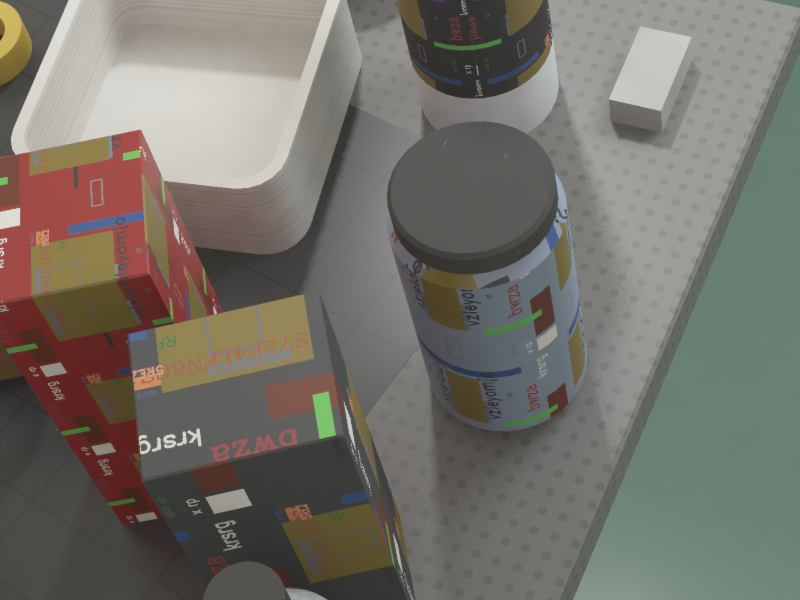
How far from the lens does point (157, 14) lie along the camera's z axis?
103.3cm

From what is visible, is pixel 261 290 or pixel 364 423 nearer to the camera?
pixel 364 423

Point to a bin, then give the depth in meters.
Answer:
(207, 104), 1.002 meters

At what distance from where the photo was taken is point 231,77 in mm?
1010

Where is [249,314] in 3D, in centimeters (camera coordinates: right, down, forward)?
(-5.7, 0.6, 68.2)

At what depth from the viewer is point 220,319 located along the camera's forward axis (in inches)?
26.90

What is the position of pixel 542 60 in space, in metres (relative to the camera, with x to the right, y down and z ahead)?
(0.074, -0.124, 0.929)

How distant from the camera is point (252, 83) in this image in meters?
1.005

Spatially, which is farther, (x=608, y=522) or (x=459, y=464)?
(x=608, y=522)

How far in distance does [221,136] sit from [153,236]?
0.896ft

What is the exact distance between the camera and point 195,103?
100.4cm

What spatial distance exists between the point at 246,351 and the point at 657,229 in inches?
12.26

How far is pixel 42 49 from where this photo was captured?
3.440 feet

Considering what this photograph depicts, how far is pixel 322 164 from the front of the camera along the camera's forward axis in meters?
0.957

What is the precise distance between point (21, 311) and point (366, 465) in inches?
5.91

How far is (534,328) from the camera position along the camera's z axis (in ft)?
2.593

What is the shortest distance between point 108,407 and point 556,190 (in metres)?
0.215

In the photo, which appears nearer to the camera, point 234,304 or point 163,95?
point 234,304

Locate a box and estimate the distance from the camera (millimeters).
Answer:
(266, 451), 649 millimeters
